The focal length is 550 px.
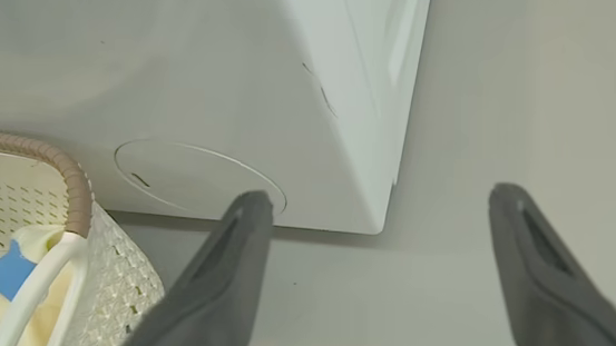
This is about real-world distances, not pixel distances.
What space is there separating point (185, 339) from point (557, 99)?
397 millimetres

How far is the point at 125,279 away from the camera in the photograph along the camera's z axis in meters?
0.337

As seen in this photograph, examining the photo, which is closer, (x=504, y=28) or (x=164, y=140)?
(x=164, y=140)

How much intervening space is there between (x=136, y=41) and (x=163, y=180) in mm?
143

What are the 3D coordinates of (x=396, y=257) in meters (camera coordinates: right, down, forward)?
(0.061, 0.058, 0.381)

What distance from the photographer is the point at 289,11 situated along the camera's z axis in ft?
0.639

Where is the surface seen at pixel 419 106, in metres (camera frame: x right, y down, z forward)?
(0.090, -0.054, 0.439)

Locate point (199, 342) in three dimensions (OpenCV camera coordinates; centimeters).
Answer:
(-1.4, 2.3, 7.9)

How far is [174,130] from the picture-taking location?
296mm

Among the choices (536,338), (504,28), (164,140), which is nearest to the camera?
(536,338)

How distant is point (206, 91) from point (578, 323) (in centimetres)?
20.3

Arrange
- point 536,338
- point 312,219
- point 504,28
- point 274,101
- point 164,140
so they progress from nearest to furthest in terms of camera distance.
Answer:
point 536,338 → point 274,101 → point 164,140 → point 312,219 → point 504,28

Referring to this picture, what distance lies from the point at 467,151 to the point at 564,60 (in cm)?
11.7

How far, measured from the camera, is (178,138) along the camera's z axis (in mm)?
302

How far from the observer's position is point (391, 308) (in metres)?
0.366

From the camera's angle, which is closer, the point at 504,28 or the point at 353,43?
the point at 353,43

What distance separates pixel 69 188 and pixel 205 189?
0.081 m

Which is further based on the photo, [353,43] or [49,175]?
[49,175]

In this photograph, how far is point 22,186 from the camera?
1.216ft

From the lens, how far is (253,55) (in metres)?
0.219

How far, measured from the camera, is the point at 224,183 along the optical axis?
0.342 m

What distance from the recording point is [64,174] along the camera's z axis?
0.308 meters

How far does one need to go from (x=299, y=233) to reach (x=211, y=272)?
1.067ft
